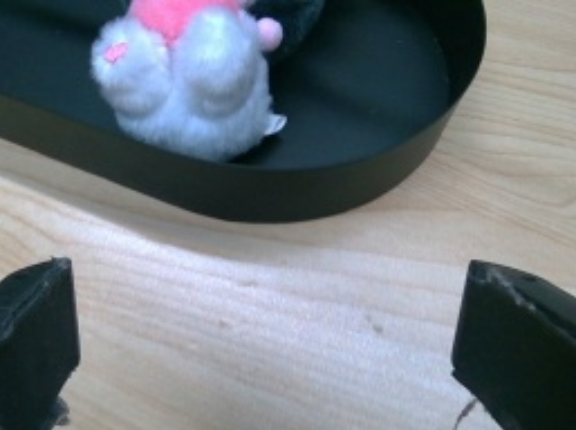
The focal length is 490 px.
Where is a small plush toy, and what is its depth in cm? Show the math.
Location: (178, 61)
Endpoints: (97, 80), (267, 80)
Apparent span = 267 − 97 = 170 px
Actual span ≈ 5.0 cm
Distance = focal length × actual span / apparent span = 490 × 5.0 / 170 = 14.4 cm
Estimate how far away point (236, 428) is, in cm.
13.7
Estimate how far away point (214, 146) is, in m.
0.153
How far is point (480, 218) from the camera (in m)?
0.167
